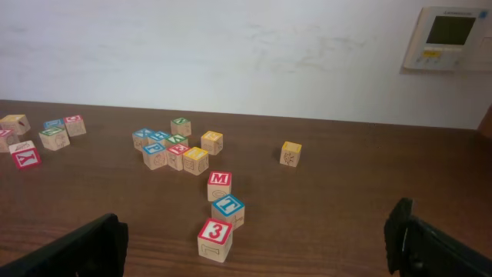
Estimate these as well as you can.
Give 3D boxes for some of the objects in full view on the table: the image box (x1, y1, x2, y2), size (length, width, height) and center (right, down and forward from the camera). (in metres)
- wooden alphabet block: [198, 219, 233, 262]; [0.034, 0.029, 0.031]; [-0.032, 0.116, 0.276] m

